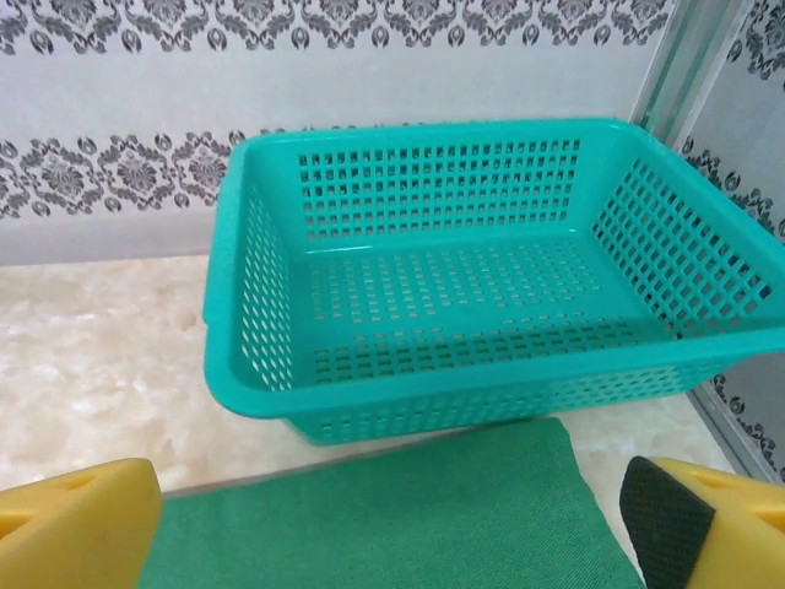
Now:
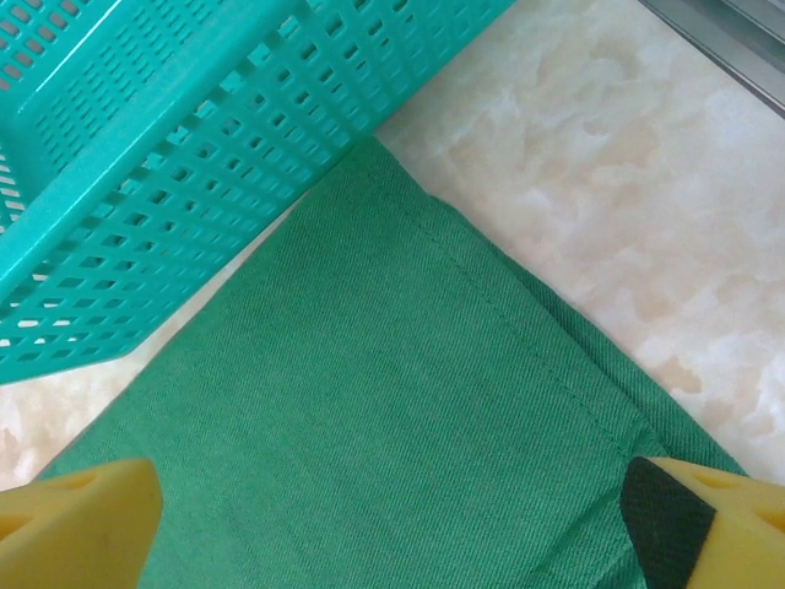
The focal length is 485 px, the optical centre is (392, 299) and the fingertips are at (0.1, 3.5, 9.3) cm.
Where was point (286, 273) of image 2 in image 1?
[469, 464]
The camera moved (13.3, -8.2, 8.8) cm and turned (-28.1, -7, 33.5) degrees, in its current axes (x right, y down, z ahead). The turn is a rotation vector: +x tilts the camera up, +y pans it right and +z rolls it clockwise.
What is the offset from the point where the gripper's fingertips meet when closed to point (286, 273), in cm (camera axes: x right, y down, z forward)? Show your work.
Same point in image 1: (469, 464)
Lens distortion: small
Corrected for the turn = (469, 464) rotated by (28.1, 7, -33.5) degrees = (538, 145)
Parallax in x = 538 - 286 = 252 px
Pixels from centre = 538 - 392 = 146 px
Depth = (focal length * move right - pixels from centre * move ahead) / parallax = (485 * 13.3 - 146 * 8.8) / 252 = (6450.5 - 1284.8) / 252 = 5165.7 / 252 = 20.5 cm
Right of the camera = (x - centre x) * depth / focal length = (286 - 392) * 20.5 / 485 = -4.5 cm
Down from the camera = (y - centre y) * depth / focal length = (273 - 299) * 20.5 / 485 = -1.1 cm
From the fingertips = (right, down, depth) - fingertips = (-4.5, -1.1, 20.5) - (0.1, 3.5, 9.3) = (-4.6, -4.6, 11.2) cm
Between the fingers? no
